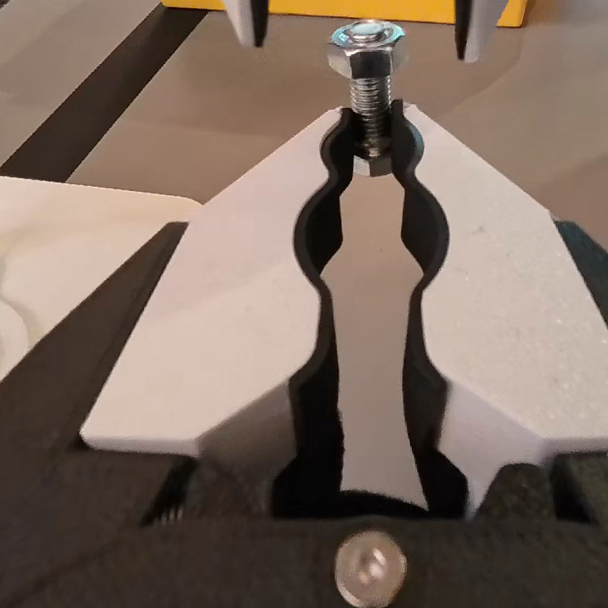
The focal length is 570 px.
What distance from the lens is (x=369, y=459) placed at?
207 mm

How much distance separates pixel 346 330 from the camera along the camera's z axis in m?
0.23

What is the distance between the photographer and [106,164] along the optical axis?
1.052 ft

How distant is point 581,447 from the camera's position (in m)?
0.07

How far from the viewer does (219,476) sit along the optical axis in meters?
0.07

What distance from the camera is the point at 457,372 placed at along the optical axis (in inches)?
2.84

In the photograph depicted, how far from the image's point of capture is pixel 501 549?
55 millimetres

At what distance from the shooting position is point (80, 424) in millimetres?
73
